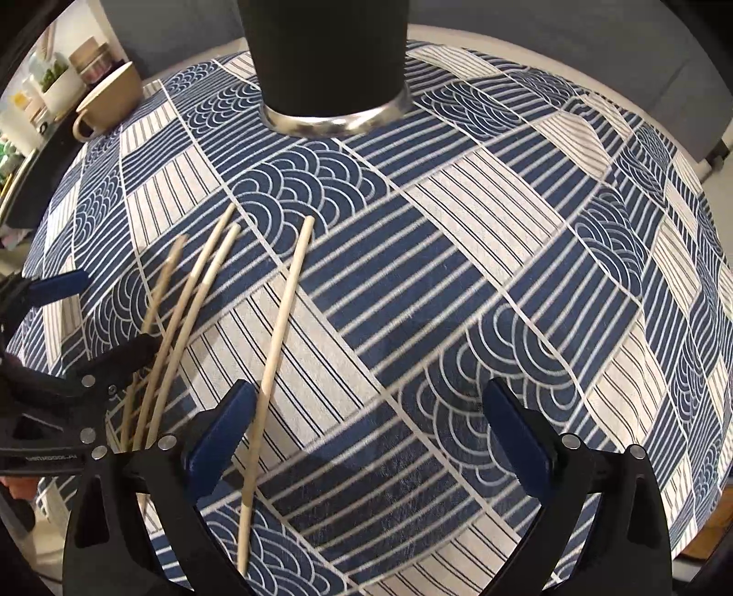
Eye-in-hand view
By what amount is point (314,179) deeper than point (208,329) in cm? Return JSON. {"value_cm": 2.4}
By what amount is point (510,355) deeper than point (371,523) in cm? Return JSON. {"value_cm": 2.1}
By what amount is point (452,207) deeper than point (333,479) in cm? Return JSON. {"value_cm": 3.7}
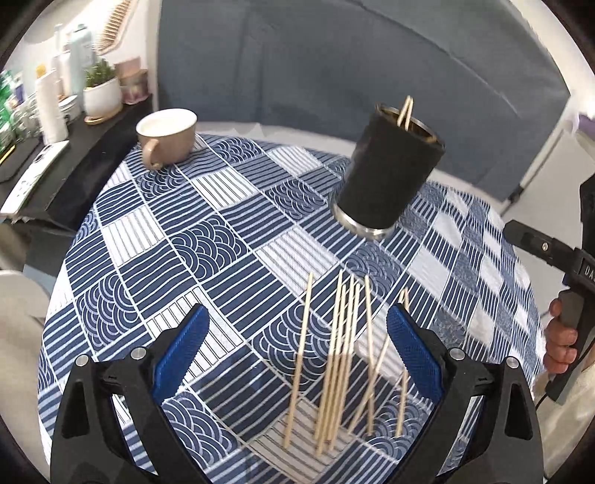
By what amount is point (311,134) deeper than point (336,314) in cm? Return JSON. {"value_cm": 23.6}
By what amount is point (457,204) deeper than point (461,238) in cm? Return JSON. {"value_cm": 8.1}
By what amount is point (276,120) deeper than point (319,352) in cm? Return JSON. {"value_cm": 22.8}
